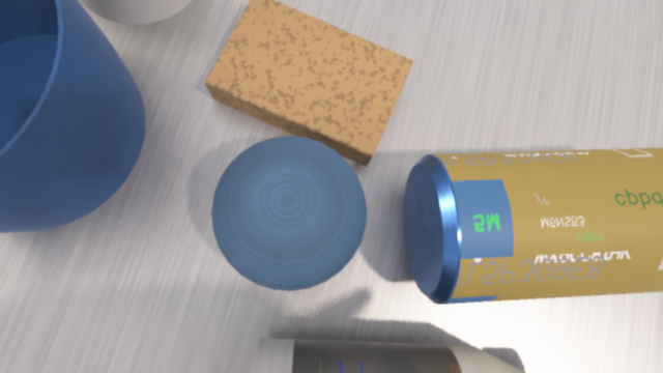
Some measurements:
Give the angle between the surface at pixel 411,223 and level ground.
90°
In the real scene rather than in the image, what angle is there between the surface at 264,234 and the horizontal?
24°
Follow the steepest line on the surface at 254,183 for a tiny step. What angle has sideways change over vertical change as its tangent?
66°
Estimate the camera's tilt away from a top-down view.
12°
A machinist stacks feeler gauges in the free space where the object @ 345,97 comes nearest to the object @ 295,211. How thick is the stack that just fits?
1.1 centimetres
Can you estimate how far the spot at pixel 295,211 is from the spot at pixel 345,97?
8.2 centimetres
